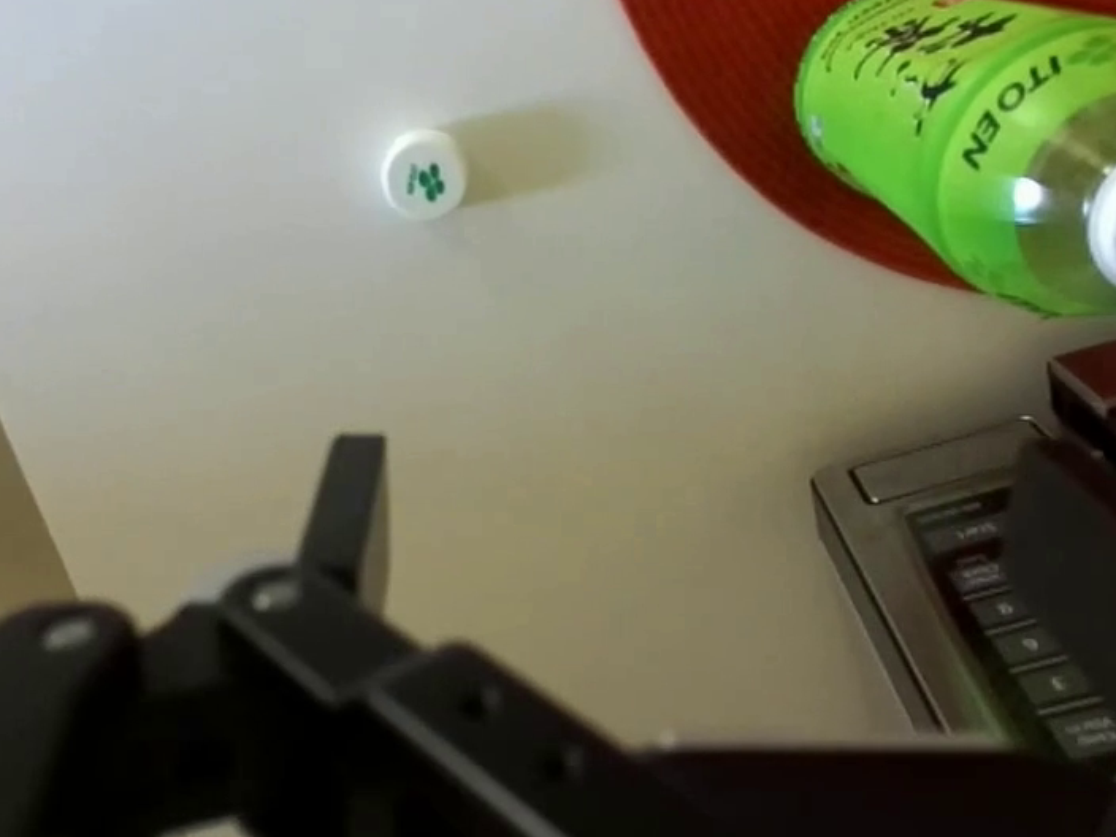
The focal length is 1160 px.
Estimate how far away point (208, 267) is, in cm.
43.4
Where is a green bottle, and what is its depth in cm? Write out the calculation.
Location: (1034, 127)
Opposite edges: (1026, 306), (1078, 13)
Size in the image = √((1078 − 1026)² + (306 − 13)²) = 298 px
Actual size ≈ 6.4 cm
Distance from the camera = focal length × actual size / size in the image = 1160 × 6.4 / 298 = 24.9 cm
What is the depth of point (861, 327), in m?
0.427
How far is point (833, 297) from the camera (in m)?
0.424
